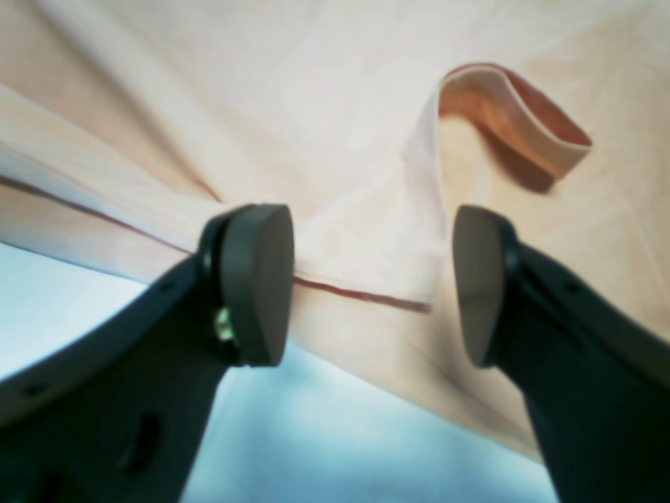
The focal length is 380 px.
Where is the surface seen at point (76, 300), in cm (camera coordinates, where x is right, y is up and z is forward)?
(-13.9, -2.6, 22.0)

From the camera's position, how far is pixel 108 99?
0.767 feet

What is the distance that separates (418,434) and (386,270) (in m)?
0.083

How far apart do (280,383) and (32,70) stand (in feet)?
0.790

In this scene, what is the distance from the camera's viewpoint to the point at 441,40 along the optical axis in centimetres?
21.2

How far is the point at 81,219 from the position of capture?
0.202 metres

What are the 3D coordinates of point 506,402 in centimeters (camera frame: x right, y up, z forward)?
(8.1, -7.1, 17.3)

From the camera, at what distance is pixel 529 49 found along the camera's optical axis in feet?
0.664

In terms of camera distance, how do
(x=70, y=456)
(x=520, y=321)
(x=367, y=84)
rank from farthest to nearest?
(x=367, y=84) → (x=520, y=321) → (x=70, y=456)

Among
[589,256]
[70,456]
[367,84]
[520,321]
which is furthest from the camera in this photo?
[367,84]

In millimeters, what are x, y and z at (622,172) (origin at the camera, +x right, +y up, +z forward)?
(146, 40, 180)

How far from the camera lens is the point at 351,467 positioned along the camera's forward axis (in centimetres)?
18.3

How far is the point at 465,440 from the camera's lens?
0.572 feet

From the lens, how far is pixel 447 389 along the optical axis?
17.7 centimetres

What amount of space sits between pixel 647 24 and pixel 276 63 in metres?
0.208

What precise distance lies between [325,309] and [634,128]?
7.34 inches

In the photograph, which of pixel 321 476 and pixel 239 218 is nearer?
pixel 239 218

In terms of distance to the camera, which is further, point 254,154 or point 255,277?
point 254,154

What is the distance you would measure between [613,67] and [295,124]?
0.177m

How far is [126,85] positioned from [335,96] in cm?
12.0

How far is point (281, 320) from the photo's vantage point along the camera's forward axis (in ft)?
0.350

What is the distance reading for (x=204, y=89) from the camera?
0.755 ft

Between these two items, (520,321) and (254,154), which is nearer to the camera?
(520,321)
